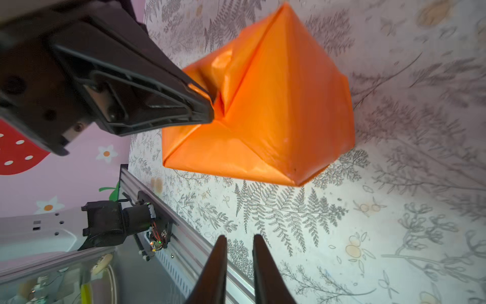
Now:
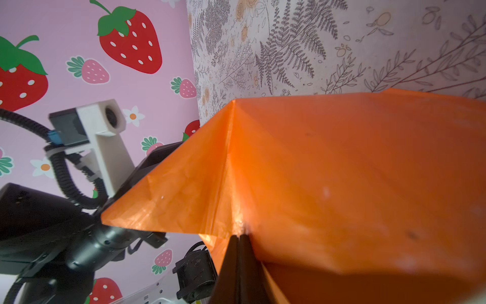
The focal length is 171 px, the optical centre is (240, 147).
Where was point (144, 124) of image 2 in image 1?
hidden
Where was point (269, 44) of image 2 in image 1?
[215, 22]
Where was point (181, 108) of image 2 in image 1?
hidden
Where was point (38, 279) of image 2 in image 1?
out of view
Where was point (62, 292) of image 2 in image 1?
out of view
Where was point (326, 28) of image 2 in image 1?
[250, 18]
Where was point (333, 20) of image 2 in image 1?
[254, 14]
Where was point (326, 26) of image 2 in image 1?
[250, 17]
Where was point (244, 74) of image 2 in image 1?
[193, 42]
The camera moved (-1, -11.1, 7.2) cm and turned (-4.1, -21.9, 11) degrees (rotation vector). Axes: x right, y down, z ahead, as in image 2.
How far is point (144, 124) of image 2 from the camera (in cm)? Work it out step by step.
In image 1: hidden, so can't triangulate
Depth ≈ 58.7 cm
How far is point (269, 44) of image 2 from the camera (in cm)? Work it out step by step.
In image 1: (215, 22)
Lens distortion: small, but non-square pixels can throw off triangulation
Depth ≈ 24.2 cm
